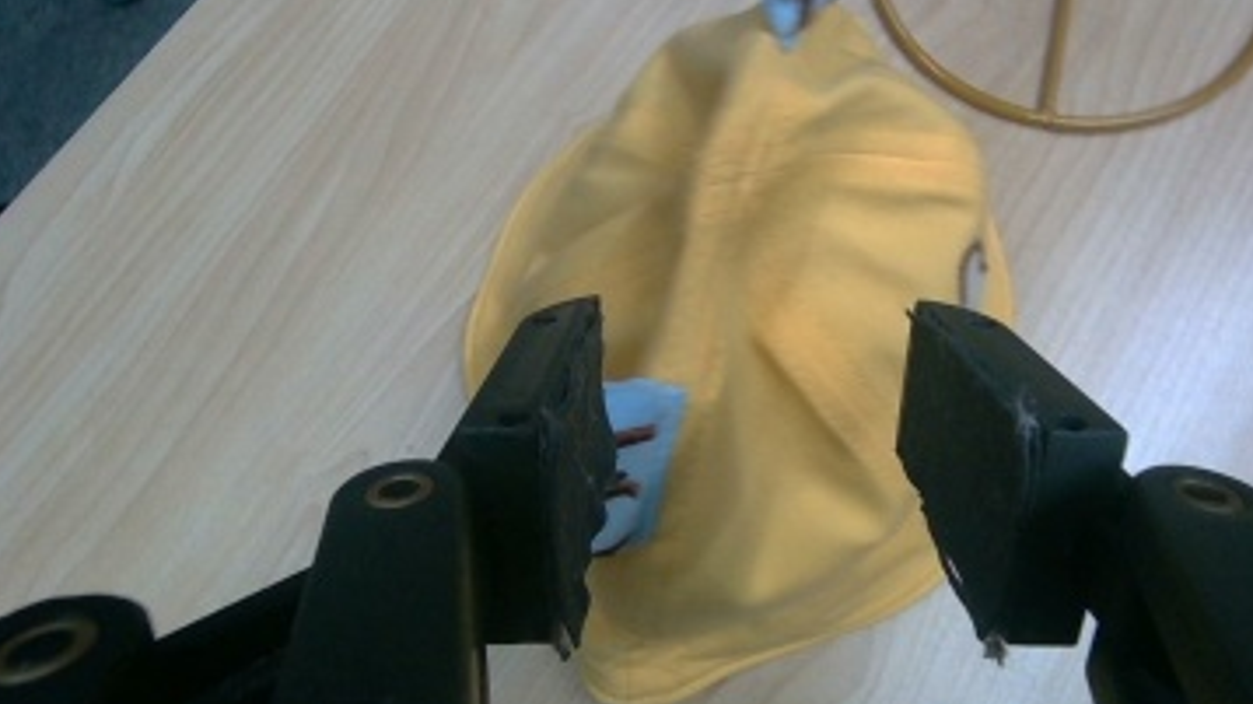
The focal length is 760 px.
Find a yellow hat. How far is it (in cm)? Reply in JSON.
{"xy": [785, 352], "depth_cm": 17.4}
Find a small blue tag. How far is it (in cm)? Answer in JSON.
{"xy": [638, 481], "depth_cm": 15.2}
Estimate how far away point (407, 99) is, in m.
0.31
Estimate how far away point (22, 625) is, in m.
0.06
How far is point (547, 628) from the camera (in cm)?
8.0
